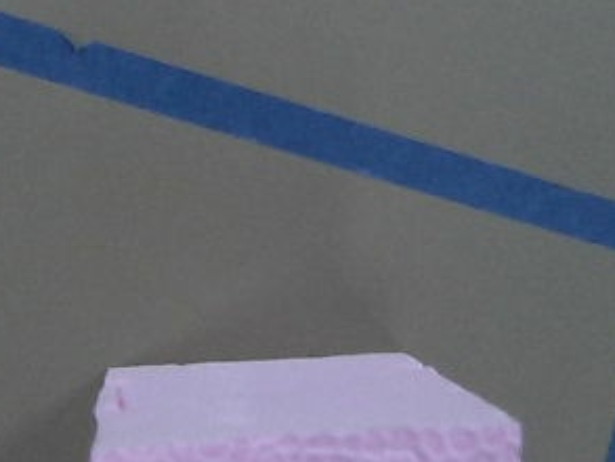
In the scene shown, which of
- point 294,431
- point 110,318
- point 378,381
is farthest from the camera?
point 110,318

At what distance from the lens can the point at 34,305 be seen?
0.187m

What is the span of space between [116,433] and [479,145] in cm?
10.0

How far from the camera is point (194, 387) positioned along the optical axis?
0.550 feet

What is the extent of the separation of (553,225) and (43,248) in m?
0.103

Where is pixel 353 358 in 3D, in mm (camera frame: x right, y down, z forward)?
(9, 25, 193)

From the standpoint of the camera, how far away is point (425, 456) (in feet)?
0.439

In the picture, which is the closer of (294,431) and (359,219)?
(294,431)

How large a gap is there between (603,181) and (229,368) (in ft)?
0.286

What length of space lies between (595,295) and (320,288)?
0.059 meters

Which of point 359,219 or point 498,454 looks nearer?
point 498,454

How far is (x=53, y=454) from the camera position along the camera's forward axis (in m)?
0.189

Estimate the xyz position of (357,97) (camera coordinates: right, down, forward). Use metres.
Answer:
(0.010, -0.027, 0.195)

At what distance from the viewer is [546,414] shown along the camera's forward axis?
0.205 meters

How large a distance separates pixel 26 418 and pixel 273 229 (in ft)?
0.196

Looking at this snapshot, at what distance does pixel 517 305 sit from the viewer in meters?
0.203

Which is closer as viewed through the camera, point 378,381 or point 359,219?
point 378,381

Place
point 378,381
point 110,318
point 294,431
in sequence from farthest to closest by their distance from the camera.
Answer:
1. point 110,318
2. point 378,381
3. point 294,431

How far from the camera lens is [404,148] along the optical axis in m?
0.197

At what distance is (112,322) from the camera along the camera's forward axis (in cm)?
19.0

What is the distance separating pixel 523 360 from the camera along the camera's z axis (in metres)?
0.204

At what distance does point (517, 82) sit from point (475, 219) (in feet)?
0.097

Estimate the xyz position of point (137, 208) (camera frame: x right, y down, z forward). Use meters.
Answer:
(-0.033, -0.004, 0.189)
